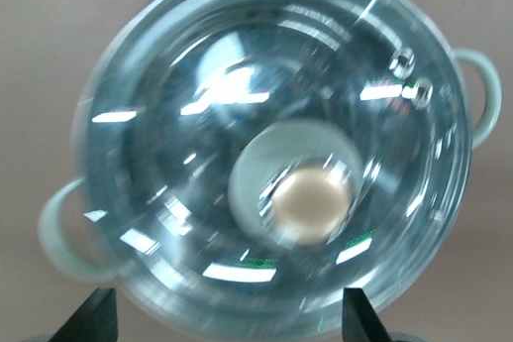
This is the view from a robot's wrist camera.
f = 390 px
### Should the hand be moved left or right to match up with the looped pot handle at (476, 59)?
right

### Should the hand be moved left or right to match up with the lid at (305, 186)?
right

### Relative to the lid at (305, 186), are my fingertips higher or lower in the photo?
lower

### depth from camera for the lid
~0.179 m

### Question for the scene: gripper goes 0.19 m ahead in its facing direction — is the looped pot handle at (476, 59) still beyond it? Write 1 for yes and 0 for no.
0

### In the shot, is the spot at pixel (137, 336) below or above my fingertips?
below

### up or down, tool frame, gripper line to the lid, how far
up 0.044 m

